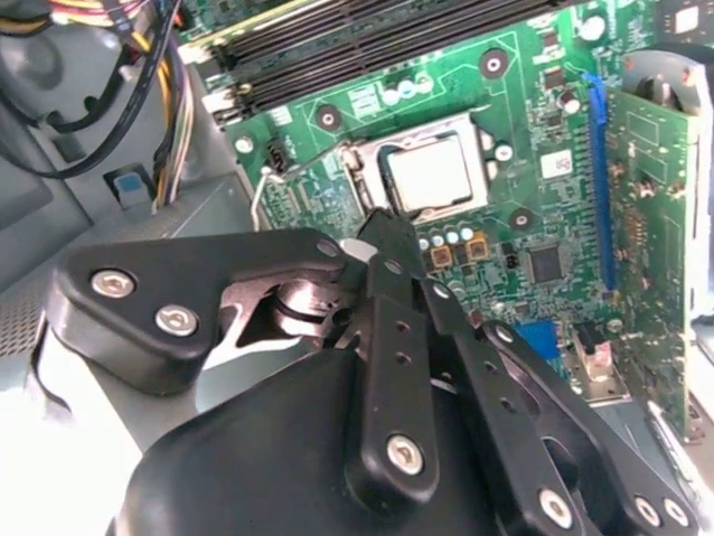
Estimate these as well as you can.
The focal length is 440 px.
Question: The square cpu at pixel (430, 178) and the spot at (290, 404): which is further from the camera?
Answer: The square cpu at pixel (430, 178)

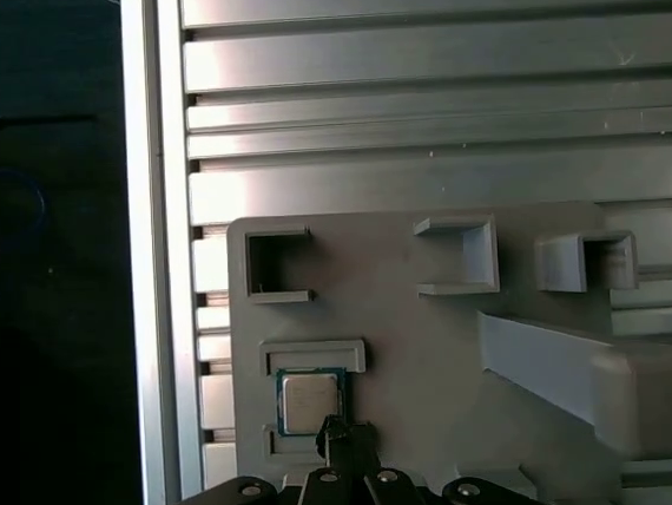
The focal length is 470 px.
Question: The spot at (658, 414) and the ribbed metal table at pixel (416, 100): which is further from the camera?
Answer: The ribbed metal table at pixel (416, 100)

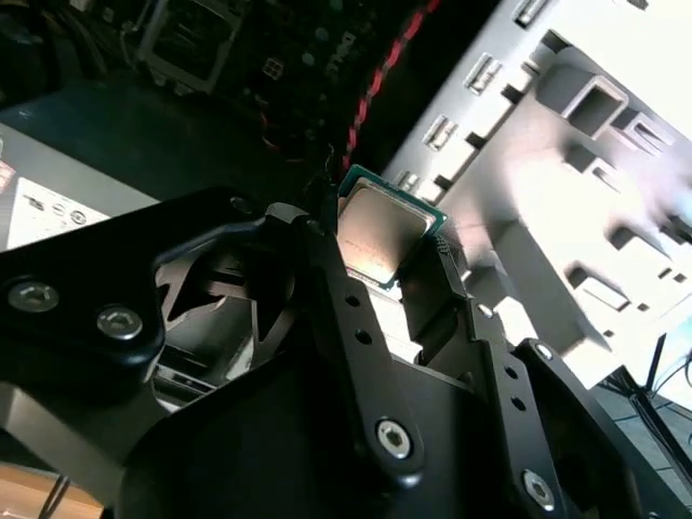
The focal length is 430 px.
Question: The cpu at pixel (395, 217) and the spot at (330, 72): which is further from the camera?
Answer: The spot at (330, 72)

